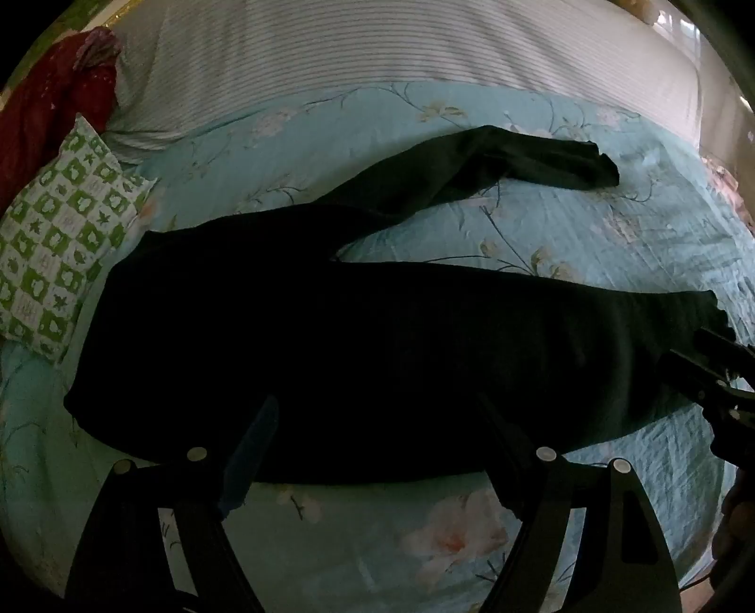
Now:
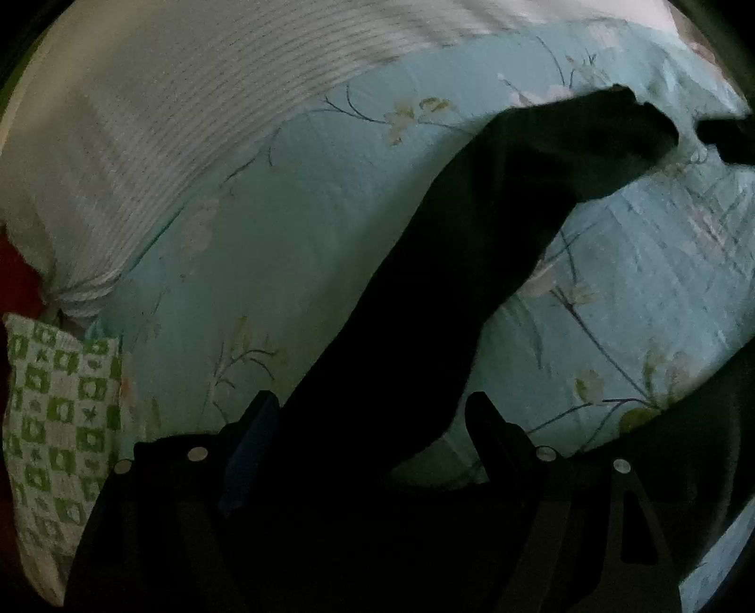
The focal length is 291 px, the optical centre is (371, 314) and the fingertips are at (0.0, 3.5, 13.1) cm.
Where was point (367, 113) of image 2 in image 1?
[413, 101]
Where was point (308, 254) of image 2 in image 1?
[346, 154]
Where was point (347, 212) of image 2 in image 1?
[377, 142]
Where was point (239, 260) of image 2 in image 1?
[297, 146]
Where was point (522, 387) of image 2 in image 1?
[446, 234]
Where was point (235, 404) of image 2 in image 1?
[258, 209]
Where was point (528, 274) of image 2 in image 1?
[469, 195]
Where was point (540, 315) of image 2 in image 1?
[468, 212]
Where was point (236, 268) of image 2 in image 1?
[293, 149]
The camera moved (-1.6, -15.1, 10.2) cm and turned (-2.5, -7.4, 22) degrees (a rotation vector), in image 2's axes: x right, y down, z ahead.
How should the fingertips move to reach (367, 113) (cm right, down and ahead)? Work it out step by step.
Match in image 1: (413, 101)
Lens distortion: too large to triangulate
Depth ≈ 22.4 cm
Right of the camera ≈ -0.4 cm
Down from the camera ≈ -18.8 cm
From the fingertips = (right, down, depth) - fingertips = (-0.4, -18.8, 22.4) - (0.0, 3.5, 13.1) = (-0.4, -22.3, 9.3) cm
Between the fingers? no
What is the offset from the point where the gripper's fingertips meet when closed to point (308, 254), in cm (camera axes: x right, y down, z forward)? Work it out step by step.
Match in image 1: (346, 154)
Lens distortion: too large to triangulate
Depth ≈ 22.9 cm
Right of the camera ≈ -5.1 cm
Down from the camera ≈ -4.9 cm
From the fingertips = (right, down, depth) - fingertips = (-5.1, -4.9, 22.9) - (0.0, 3.5, 13.1) = (-5.1, -8.4, 9.8) cm
Between the fingers? no
